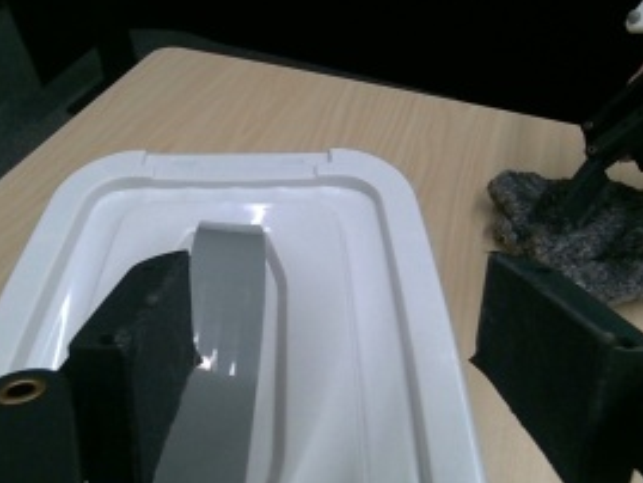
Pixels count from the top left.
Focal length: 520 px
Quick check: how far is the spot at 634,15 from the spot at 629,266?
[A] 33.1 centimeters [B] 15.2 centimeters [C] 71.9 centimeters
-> [B] 15.2 centimeters
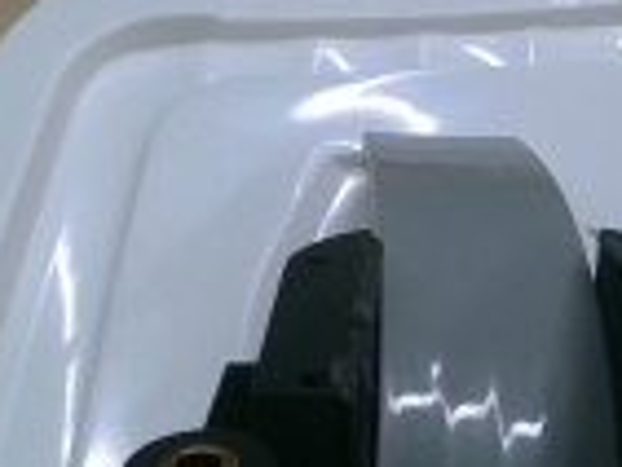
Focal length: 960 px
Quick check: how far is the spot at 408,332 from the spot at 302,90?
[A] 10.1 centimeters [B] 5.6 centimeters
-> [A] 10.1 centimeters
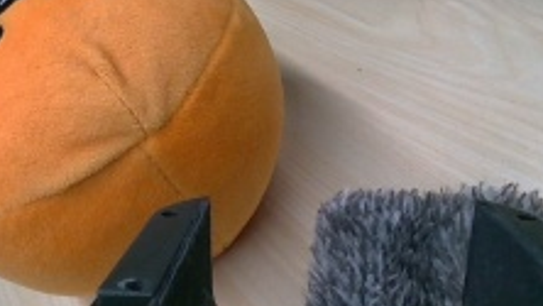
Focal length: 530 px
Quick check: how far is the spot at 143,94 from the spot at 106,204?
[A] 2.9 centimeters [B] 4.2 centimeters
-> [A] 2.9 centimeters
